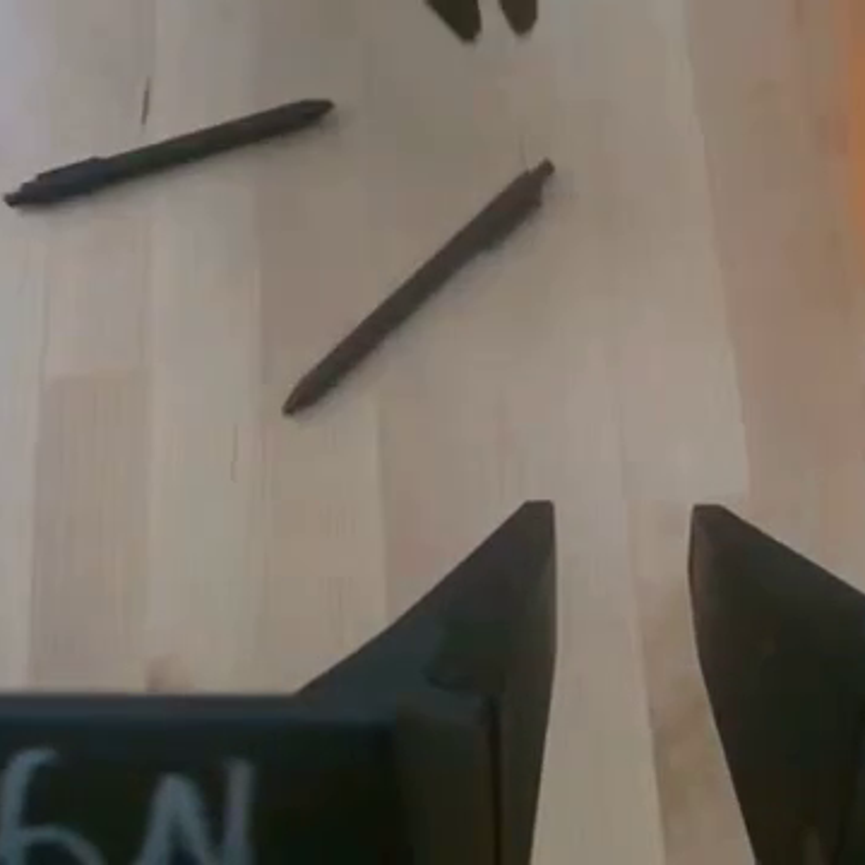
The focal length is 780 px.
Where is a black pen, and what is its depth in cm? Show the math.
Pixel: (99, 171)
Opposite edges: (6, 201), (330, 103)
Size in the image = sqrt((330 - 6)**2 + (201 - 103)**2) = 338 px
Real size ~ 14.9 cm
Depth = focal length * real size / size in the image = 780 * 14.9 / 338 = 34.4 cm
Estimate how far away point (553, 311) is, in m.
0.318
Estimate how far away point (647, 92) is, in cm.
33.6
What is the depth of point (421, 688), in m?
0.061
